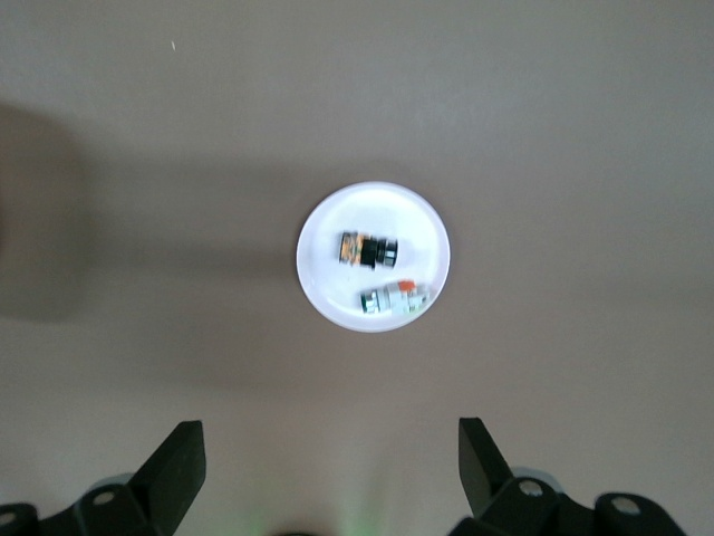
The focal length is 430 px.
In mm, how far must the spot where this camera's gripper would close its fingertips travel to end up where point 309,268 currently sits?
373

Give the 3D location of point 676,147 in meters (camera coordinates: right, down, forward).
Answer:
(0.376, -0.145, 0.508)

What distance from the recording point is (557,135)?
0.499 meters

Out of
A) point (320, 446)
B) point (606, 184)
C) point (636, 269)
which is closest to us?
point (606, 184)

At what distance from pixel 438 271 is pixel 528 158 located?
0.170 meters

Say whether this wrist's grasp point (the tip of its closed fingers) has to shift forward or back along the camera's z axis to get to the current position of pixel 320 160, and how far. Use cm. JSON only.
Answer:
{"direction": "forward", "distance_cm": 33.6}

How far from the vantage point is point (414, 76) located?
47.5 centimetres

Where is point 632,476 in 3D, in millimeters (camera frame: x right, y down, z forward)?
(416, 315, 653)

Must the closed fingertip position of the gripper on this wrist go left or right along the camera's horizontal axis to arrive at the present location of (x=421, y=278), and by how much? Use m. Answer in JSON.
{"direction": "right", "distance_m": 0.087}

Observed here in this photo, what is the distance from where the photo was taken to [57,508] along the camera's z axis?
636mm

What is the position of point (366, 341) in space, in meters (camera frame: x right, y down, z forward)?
(0.009, 0.094, 0.570)

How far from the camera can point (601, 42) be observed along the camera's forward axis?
47.1 cm

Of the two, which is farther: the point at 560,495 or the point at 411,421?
the point at 411,421

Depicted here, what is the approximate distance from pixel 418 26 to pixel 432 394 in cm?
45.7

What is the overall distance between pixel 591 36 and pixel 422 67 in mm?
189

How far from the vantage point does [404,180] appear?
0.510 m

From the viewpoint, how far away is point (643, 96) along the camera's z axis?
489 millimetres

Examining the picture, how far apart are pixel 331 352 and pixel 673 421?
511mm

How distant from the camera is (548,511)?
0.316 feet

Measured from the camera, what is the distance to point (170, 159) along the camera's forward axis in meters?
0.493

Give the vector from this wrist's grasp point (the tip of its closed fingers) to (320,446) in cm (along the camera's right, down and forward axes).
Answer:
(-4.5, 19.3, 45.3)

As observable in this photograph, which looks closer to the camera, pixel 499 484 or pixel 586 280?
pixel 499 484

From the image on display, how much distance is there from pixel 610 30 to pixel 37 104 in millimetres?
635

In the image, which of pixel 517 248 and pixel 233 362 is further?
pixel 233 362

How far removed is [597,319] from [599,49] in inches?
12.97

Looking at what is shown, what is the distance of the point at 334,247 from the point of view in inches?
20.66

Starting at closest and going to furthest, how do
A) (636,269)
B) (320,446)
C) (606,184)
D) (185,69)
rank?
(185,69), (606,184), (636,269), (320,446)
